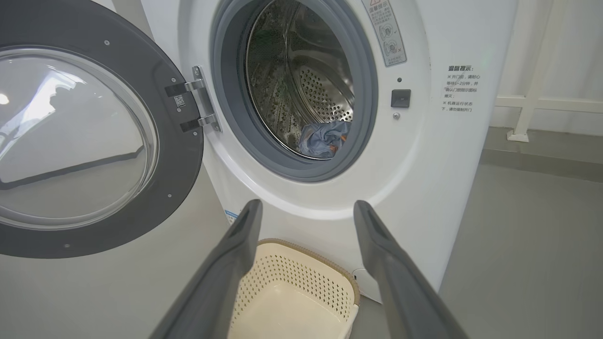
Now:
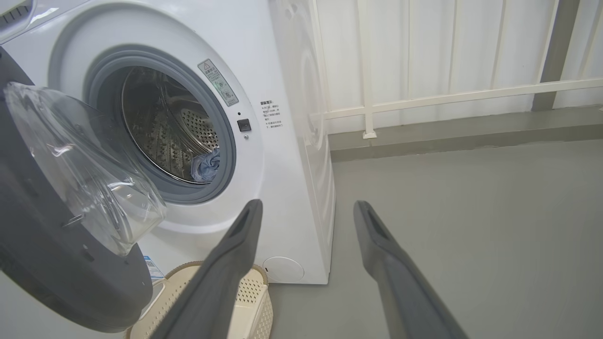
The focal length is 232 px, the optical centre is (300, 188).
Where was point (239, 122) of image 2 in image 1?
[394, 93]
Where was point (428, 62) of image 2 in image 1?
out of view
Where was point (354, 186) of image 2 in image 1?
[482, 200]
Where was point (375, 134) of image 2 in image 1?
[527, 138]
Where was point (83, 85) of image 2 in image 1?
[213, 20]
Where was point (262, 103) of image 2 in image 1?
[451, 69]
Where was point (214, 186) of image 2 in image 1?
[329, 167]
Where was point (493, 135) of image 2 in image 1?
out of view
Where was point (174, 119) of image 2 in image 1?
[290, 76]
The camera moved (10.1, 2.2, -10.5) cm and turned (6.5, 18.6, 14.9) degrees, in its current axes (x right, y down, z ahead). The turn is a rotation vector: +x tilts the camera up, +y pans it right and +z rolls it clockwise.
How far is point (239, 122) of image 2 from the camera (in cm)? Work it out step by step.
Same point in image 1: (394, 93)
Lens distortion: small
Without the rotation = (394, 93) rotated by (-6.5, -18.6, -14.9) degrees = (292, 117)
Shift in x = 292 - 239 = 53 px
Pixels from centre = 292 - 300 = -8 px
Depth = (focal length × move right - pixels from centre × move ahead) / shift = (232 × 10.1 - (-8) × (-10.5)) / 53 = (2343.2 - 84) / 53 = 2259.2 / 53 = 42.6 cm
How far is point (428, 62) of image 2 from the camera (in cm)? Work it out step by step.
Same point in image 1: out of view, so can't triangulate
Estimated depth ≈ 114.3 cm
